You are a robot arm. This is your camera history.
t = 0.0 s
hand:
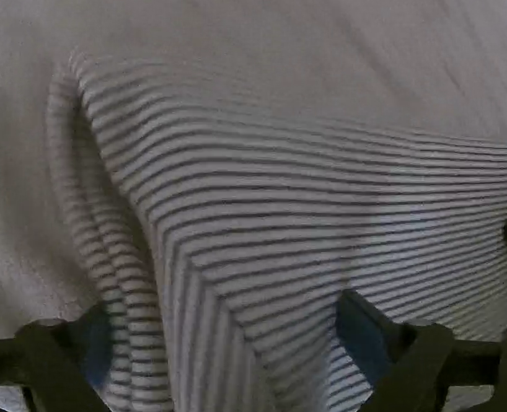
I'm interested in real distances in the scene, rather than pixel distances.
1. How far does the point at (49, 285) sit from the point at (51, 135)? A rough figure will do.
Around 5 centimeters.
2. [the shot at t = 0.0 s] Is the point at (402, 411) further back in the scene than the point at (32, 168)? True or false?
False.
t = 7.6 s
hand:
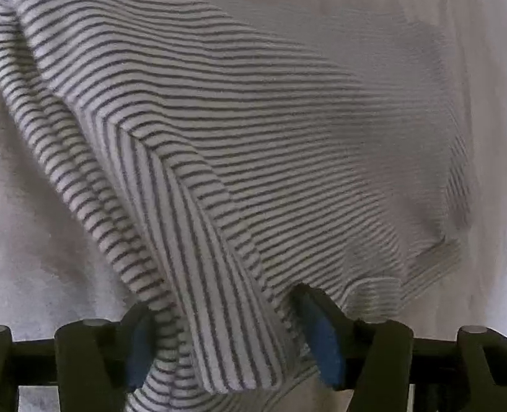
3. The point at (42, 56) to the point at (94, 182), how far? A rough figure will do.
Around 5 centimeters.
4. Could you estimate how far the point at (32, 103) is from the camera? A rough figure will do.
Around 14 centimeters.
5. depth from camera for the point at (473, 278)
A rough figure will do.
Around 41 centimeters.
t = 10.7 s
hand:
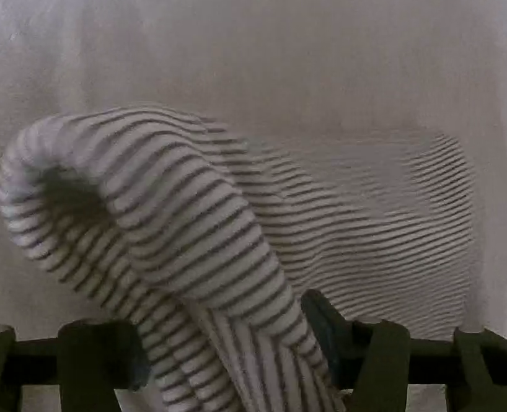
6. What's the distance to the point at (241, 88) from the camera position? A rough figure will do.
Around 23 centimeters.
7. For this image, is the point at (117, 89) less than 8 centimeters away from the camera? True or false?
False.
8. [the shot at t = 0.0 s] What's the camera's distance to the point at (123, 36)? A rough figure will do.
Around 18 centimeters.
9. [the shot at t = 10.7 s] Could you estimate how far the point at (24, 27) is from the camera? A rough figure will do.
Around 15 centimeters.
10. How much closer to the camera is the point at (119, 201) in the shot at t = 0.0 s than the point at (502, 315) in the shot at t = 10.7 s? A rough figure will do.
29 centimeters.
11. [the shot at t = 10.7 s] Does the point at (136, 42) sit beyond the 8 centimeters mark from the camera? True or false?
True.
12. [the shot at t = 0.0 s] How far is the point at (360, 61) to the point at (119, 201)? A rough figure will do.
Around 18 centimeters.
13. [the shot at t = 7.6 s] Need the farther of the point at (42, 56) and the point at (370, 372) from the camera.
The point at (42, 56).
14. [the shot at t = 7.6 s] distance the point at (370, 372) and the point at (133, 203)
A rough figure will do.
Around 9 centimeters.
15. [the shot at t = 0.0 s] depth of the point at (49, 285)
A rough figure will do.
Around 14 centimeters.
